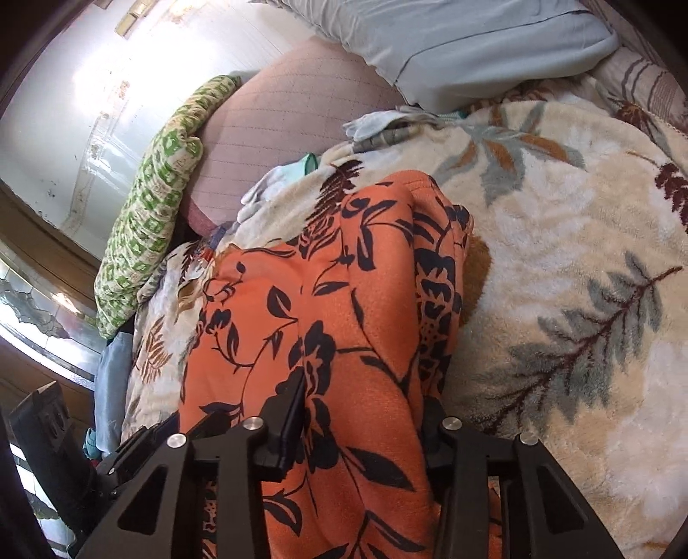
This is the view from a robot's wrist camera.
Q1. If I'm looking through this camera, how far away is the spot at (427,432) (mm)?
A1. 78

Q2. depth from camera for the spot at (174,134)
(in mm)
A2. 303

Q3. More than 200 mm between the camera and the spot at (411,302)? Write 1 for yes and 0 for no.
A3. 0

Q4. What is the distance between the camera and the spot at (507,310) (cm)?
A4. 14.0

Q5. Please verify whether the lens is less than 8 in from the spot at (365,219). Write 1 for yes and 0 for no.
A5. 1

